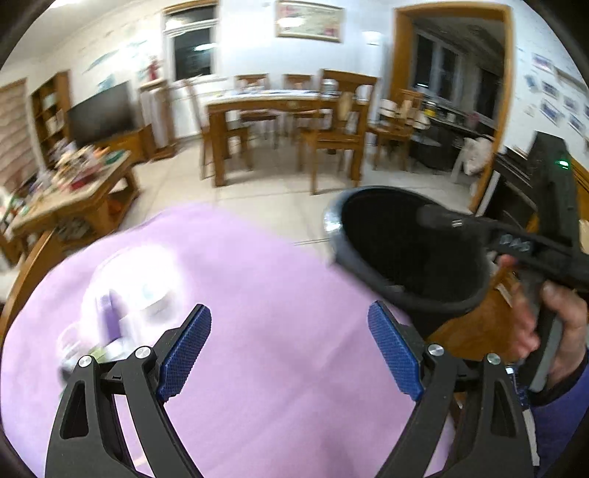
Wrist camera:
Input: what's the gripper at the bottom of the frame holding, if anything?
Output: nothing, it's empty
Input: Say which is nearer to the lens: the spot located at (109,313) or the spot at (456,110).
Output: the spot located at (109,313)
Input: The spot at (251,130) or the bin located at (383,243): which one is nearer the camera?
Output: the bin located at (383,243)
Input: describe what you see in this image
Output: A two-fingered gripper with blue pads is open over a table with a pink-purple cover and some blurry small items, with a dark round tub, a hand holding another device on the right, and a room with a wooden dining table and chairs behind.
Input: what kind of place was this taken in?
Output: It's indoors, in a home-like room with a tiled floor.
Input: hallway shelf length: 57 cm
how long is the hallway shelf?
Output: The hallway shelf is 57 cm long.
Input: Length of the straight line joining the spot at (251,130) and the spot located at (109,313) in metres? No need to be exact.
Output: ~3.5 m
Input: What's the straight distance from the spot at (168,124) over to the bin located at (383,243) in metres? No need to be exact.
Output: ~3.1 m
